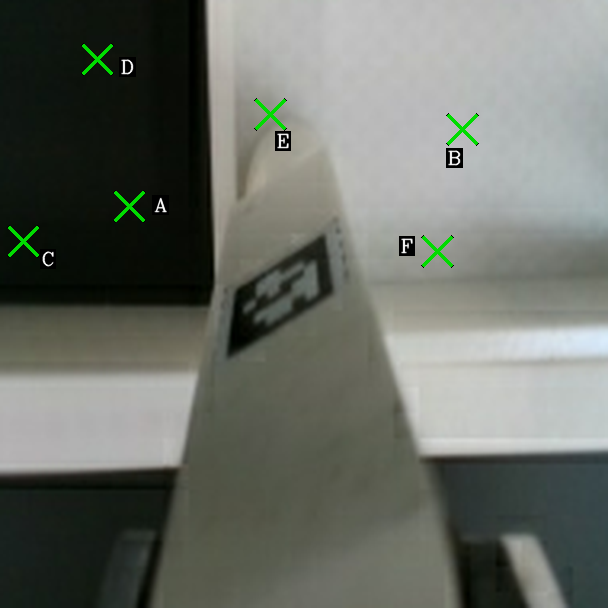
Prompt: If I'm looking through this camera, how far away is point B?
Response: 18.0 cm

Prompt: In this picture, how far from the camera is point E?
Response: 17.4 cm

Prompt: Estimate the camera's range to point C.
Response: 17.7 cm

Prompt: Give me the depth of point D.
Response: 16.5 cm

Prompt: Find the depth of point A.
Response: 17.7 cm

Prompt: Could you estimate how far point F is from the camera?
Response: 19.0 cm

